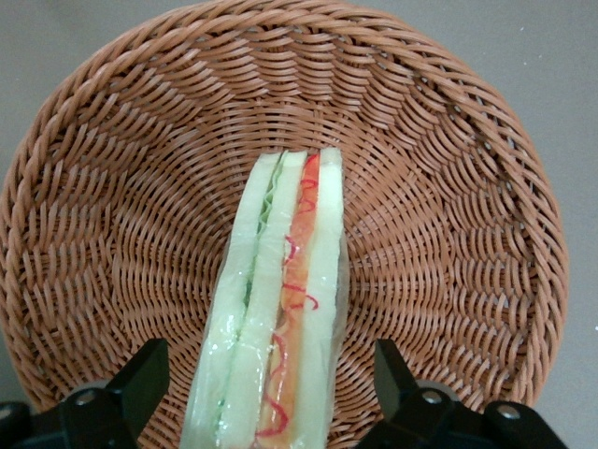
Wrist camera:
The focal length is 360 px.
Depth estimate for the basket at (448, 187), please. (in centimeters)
20.3
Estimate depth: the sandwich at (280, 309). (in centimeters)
14.2
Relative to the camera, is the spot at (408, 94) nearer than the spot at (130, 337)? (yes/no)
yes
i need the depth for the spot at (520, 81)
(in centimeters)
21.0
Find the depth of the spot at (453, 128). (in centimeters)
17.4
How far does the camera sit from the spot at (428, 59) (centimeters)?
16.0
